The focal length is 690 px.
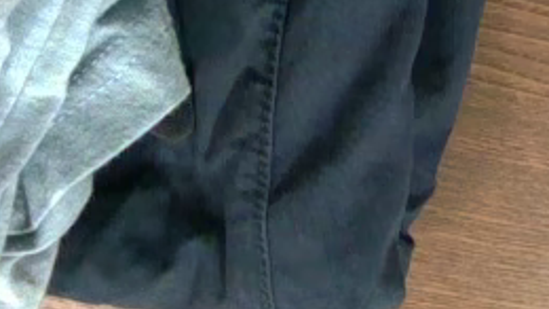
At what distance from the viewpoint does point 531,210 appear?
21.6 cm

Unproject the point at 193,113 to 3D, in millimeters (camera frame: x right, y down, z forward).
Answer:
(-21, -11, 194)

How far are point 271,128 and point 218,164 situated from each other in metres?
0.020

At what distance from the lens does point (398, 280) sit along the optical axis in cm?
19.4

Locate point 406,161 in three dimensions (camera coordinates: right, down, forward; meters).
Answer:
(0.036, 0.002, 0.186)

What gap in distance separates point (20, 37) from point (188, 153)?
61 mm

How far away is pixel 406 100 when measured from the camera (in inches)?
7.10

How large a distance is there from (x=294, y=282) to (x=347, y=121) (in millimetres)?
46

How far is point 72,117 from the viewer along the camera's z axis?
171 millimetres

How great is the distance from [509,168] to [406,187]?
47 mm

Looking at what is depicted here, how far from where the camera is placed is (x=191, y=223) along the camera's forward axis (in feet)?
0.673

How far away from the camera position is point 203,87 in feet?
0.617

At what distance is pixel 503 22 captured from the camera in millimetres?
201

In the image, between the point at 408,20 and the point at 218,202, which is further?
the point at 218,202

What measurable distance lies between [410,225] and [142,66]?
10.5cm

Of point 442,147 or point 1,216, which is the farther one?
point 442,147

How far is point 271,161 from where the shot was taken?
0.184 metres

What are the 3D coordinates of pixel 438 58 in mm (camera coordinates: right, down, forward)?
(46, -27, 188)

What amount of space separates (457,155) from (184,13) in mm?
95

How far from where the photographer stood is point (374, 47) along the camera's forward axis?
6.92 inches
